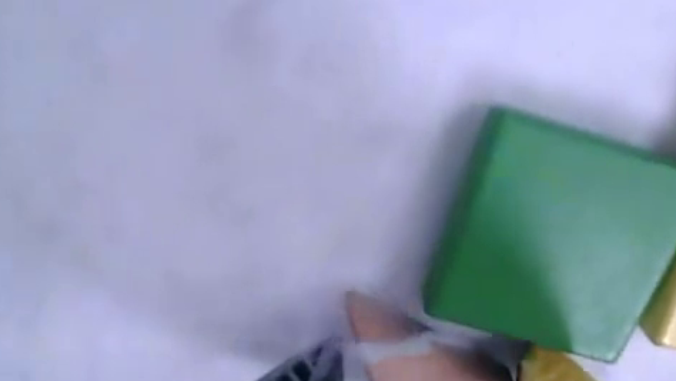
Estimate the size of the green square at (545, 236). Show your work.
True span ≈ 3.9 cm
Edge pixels: (456, 203), (659, 278)
Span in the image = √((659 − 456)² + (278 − 203)²) = 216 px
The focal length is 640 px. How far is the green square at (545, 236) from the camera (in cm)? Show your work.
Depth = focal length × true span / span in the image = 640 × 3.9 / 216 = 11.6 cm
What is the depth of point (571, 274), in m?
0.115
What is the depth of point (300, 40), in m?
0.105
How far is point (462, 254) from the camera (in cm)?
11.3
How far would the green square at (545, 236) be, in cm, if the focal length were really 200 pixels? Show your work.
Depth = focal length × true span / span in the image = 200 × 3.9 / 216 = 3.6 cm
